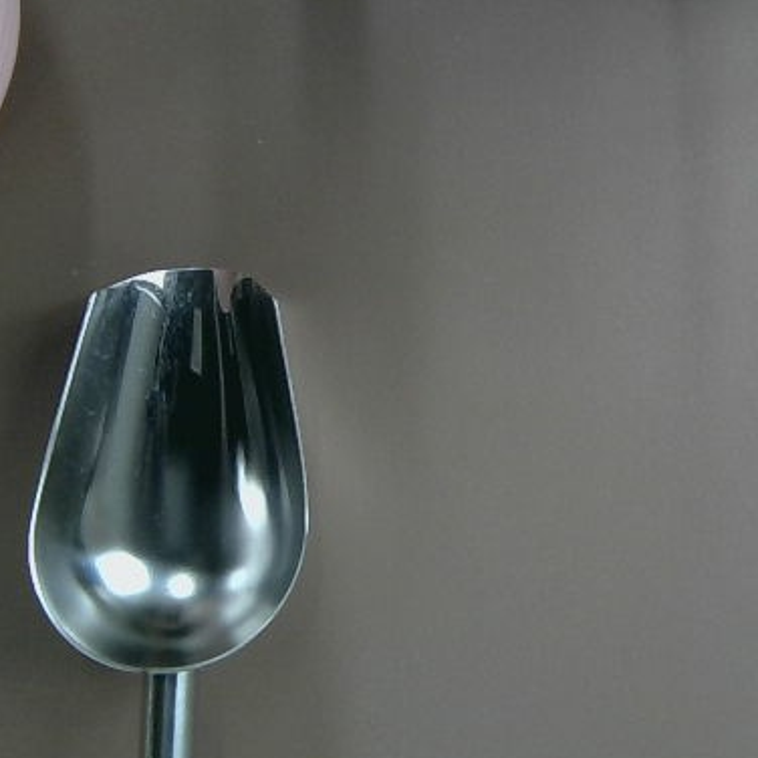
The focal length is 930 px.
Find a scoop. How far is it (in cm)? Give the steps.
Position in the image: (170, 502)
Edges: (34, 509), (297, 571)
Span in pixels = sqrt((297 - 34)^2 + (571 - 509)^2) = 270 px
Physical span: about 9.6 cm
Depth = focal length * physical span / span in pixels = 930 * 9.6 / 270 = 33.1 cm
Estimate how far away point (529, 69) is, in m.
0.38
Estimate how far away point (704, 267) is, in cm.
38.1
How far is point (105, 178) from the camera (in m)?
0.37
